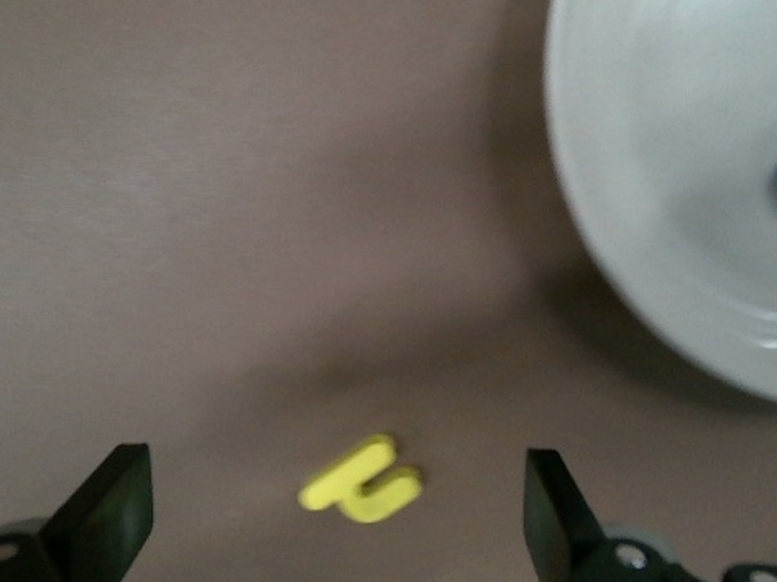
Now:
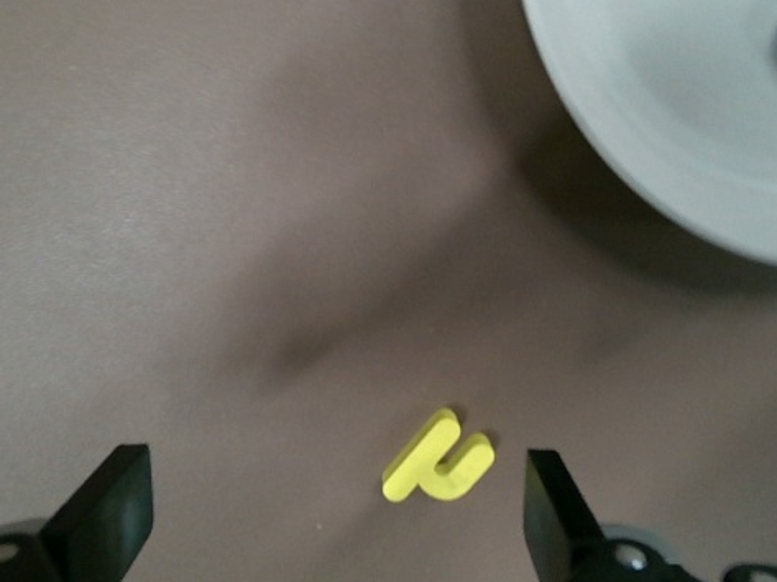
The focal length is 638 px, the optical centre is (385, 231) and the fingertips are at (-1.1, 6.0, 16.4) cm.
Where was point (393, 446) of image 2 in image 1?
[322, 457]
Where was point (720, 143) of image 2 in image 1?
[704, 257]
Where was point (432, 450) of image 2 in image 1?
[359, 471]
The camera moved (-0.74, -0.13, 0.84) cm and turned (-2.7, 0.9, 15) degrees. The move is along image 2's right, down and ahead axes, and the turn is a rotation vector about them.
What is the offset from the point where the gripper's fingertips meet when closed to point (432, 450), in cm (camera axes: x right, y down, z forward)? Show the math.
Same point in image 1: (359, 471)
Lens distortion: small
Without the rotation = (359, 471) rotated by (2.7, -0.9, -15) degrees = (408, 437)
Shift in x = 408 - 432 = -24 px
Pixels from centre = 408 - 385 = 23 px
Depth = (focal length · move right - pixels from centre · move ahead) / shift = (638 · (-0.74) - 23 · 0.84) / (-24) = (-472.12 - 19.32) / (-24) = -491.44 / (-24) = 20.5 cm
Right of the camera = (x - centre x) · depth / focal length = (432 - 385) · 20.5 / 638 = 1.5 cm
Down from the camera = (y - centre y) · depth / focal length = (450 - 231) · 20.5 / 638 = 7.0 cm
From the fingertips = (right, down, depth) - fingertips = (1.5, 7.0, 20.5) - (-1.1, 6.0, 16.4) = (2.6, 1.0, 4.1) cm
Would the fingertips close on that exact spot? no
